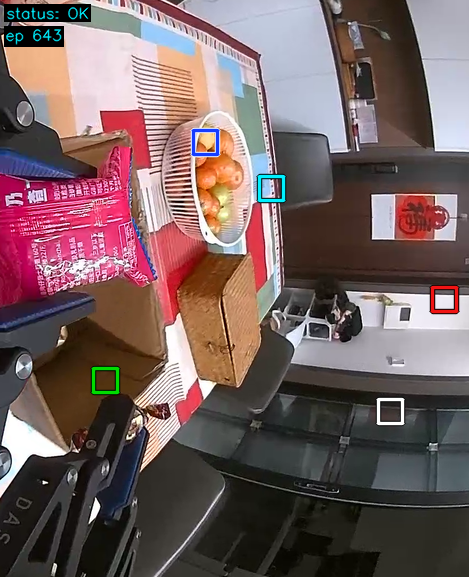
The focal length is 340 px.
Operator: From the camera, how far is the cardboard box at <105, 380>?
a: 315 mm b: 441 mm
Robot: a
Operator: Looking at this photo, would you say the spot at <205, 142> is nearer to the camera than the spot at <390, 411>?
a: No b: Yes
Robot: b
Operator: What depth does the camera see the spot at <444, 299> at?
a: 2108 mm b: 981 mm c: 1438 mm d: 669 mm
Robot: a
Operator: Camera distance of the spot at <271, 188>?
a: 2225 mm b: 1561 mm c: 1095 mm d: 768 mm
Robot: c
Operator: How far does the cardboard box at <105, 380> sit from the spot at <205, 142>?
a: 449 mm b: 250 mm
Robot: a
